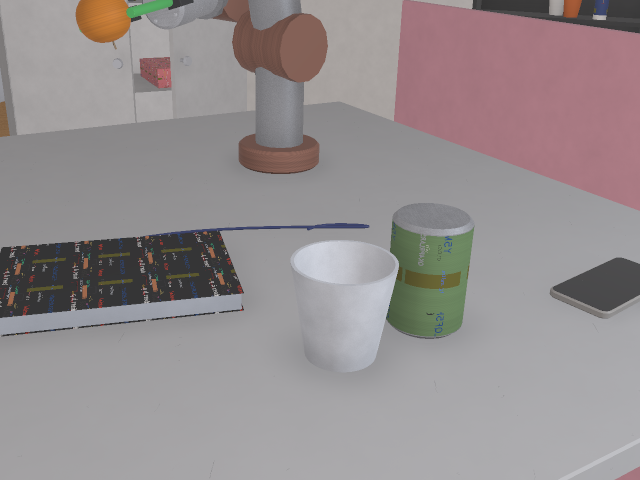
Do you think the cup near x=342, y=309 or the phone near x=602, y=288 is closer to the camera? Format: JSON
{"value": "cup"}
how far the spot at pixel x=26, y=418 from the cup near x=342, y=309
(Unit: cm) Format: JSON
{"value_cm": 25.4}
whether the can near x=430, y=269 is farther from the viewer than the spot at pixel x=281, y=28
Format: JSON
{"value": false}
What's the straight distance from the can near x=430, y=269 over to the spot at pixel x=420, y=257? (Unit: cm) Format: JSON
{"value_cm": 1.4}
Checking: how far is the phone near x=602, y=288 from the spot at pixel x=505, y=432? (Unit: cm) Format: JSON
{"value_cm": 28.0}
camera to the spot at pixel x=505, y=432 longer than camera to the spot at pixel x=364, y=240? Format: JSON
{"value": false}
